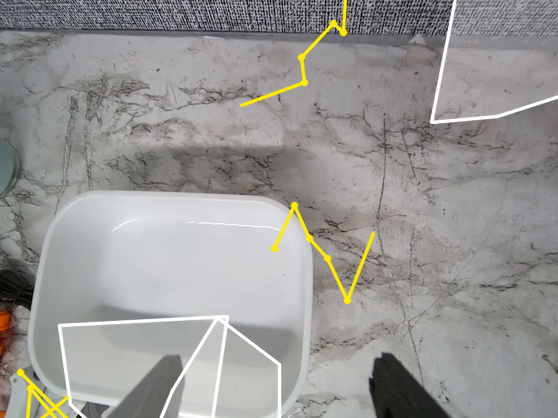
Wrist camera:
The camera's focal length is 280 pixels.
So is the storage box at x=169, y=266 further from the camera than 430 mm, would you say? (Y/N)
N
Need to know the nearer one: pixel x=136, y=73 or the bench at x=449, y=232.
The bench at x=449, y=232
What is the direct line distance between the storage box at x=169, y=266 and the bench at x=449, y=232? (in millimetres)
283 mm
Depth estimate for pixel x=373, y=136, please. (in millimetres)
293 mm
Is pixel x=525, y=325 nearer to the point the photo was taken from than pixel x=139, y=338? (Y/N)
Y
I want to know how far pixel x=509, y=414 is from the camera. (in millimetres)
233 mm
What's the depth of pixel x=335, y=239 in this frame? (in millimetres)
279 mm
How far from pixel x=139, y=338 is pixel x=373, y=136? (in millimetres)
313 mm
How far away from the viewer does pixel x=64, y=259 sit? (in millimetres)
269 mm
